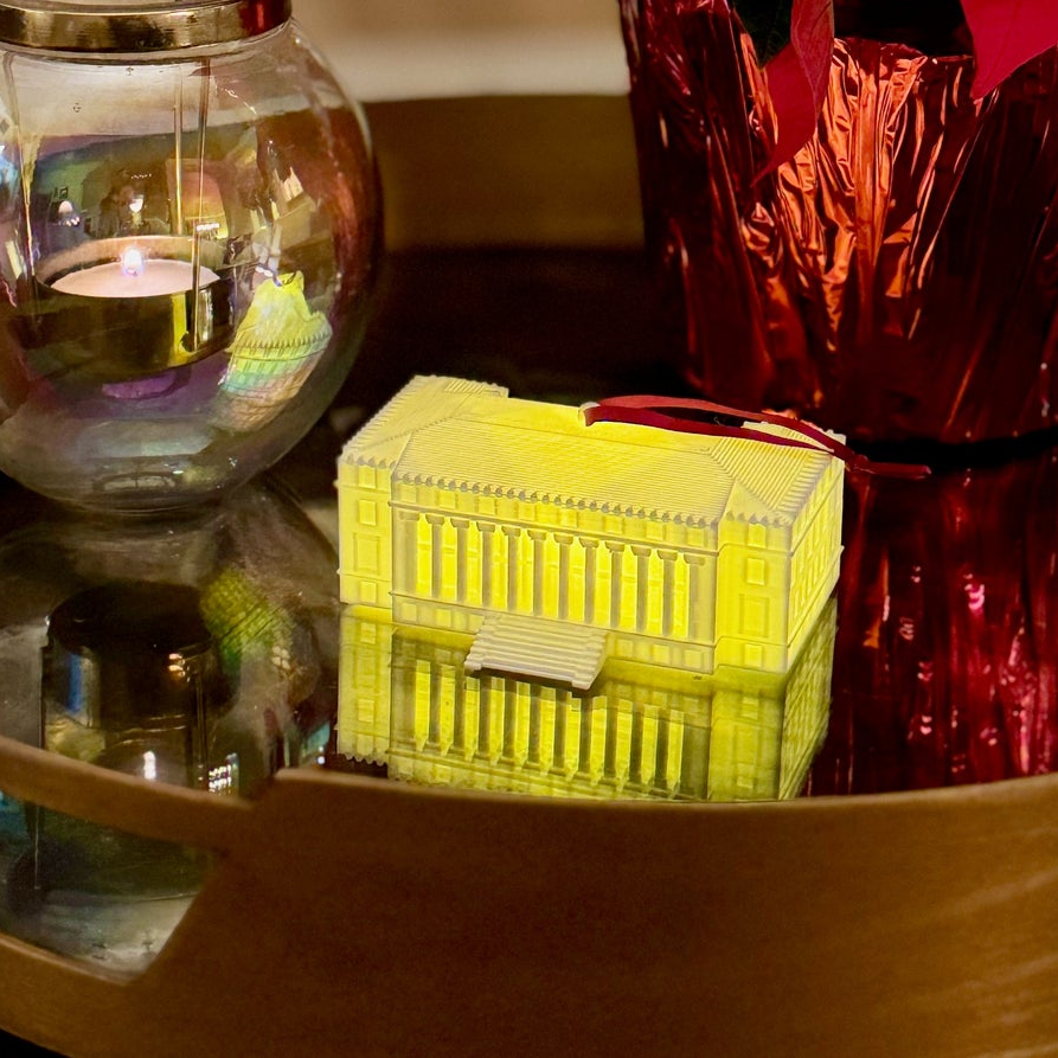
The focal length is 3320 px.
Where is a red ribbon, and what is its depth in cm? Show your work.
Position in the image: (723, 431)
Edges: (587, 404), (929, 469)
Size in pixels = √((929 − 587)² + (469 − 404)²) = 348 px
Physical size ≈ 8.0 cm
Depth = focal length × physical size ÷ size in pixels = 3320 × 8.0 ÷ 348 = 76.3 cm
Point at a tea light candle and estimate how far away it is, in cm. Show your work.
Position in the image: (134, 277)
Edges: (53, 281), (215, 273)
Size in pixels = √((215 − 53)² + (281 − 273)²) = 162 px
Physical size ≈ 3.7 cm
Depth = focal length × physical size ÷ size in pixels = 3320 × 3.7 ÷ 162 = 75.8 cm
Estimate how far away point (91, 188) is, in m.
0.761
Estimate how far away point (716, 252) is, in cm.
83.0
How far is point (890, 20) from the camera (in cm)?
77.2
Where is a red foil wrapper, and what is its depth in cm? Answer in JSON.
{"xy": [898, 207], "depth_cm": 79.5}
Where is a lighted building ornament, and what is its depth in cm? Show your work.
Position in the image: (581, 600)
Edges: (341, 558), (827, 637)
Size in pixels = √((827 − 341)² + (637 − 558)²) = 492 px
Physical size ≈ 10.7 cm
Depth = focal length × physical size ÷ size in pixels = 3320 × 10.7 ÷ 492 = 72.2 cm
